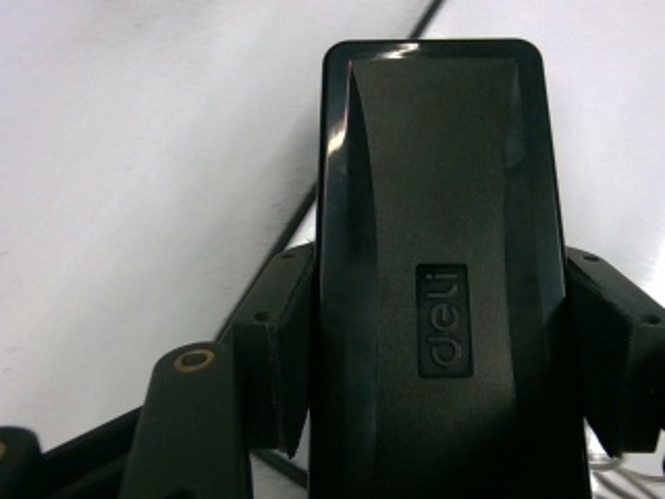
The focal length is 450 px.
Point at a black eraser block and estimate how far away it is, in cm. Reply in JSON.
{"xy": [437, 281], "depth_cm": 7.6}
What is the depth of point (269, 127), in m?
0.136
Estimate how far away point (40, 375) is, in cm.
12.0
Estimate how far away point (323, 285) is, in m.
0.077
